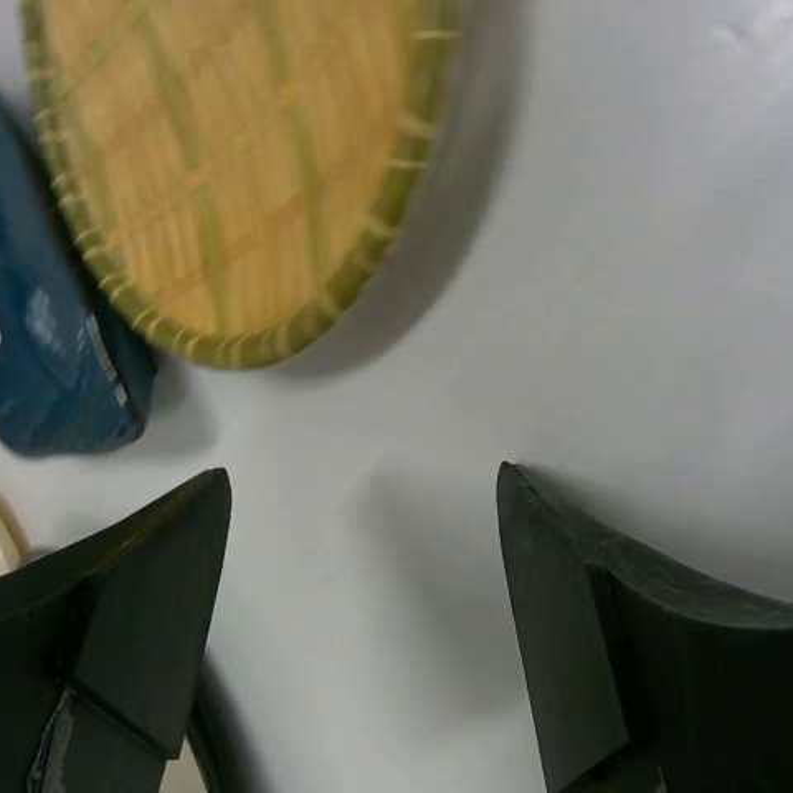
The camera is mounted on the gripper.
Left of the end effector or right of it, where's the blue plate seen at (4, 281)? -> left
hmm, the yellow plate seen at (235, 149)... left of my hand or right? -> left
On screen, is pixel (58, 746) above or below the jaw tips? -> below
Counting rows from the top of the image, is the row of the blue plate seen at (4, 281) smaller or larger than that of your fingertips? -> smaller
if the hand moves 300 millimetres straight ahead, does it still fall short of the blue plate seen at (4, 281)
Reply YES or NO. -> NO
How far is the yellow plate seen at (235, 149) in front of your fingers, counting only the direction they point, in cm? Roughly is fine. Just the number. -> 9
